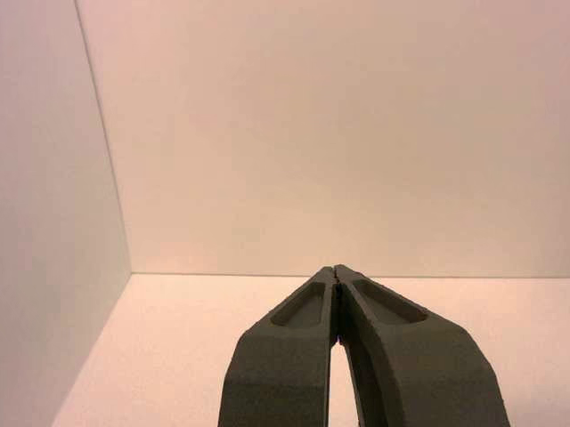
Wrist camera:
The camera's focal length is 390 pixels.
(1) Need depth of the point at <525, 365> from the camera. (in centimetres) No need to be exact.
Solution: 55 centimetres.
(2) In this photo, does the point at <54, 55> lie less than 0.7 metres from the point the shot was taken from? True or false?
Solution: True.
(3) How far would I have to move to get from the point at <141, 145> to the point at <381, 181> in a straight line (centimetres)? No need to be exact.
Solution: 37 centimetres.
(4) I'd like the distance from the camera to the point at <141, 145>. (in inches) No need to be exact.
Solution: 23 inches.
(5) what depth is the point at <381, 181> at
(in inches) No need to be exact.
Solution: 24 inches.
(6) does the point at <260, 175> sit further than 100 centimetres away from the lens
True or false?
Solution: False.
